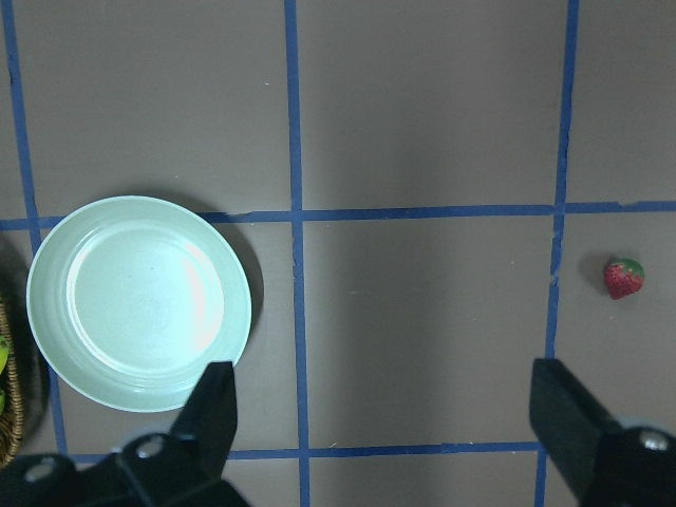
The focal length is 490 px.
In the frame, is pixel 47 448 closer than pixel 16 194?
No

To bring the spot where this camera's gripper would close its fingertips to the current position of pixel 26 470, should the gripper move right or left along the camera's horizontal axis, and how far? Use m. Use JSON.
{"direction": "left", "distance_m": 0.071}

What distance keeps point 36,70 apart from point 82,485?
0.437 meters

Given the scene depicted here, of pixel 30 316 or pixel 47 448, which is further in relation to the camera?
pixel 47 448

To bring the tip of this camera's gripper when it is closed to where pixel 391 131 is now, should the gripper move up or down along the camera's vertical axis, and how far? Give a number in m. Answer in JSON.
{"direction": "up", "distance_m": 0.144}

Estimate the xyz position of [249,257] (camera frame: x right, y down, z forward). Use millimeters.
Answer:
(-88, 5, 452)

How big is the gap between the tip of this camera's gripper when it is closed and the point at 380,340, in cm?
31.3

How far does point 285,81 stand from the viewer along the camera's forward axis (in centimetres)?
42.5

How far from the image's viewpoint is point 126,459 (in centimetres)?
9.5

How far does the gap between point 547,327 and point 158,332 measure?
14.34 inches

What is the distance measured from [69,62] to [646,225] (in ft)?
1.742

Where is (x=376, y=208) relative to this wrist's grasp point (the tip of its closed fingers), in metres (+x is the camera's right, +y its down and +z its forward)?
(0.016, -0.078, 0.286)

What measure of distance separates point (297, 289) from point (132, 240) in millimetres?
154

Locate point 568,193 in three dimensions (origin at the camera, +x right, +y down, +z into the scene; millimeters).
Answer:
(200, -52, 445)

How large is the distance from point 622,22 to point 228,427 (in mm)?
459

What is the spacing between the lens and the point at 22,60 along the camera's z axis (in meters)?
0.419

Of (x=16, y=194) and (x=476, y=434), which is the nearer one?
(x=16, y=194)

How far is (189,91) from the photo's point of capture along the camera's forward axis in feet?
1.394

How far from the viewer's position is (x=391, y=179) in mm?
441

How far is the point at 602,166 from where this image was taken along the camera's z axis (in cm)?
44.1

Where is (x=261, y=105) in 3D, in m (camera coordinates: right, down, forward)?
(-0.074, -0.127, 0.428)

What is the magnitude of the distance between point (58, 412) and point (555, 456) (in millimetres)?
493

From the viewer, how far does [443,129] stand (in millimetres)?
433

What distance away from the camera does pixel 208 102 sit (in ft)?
1.401

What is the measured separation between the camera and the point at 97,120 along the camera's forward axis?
16.88 inches
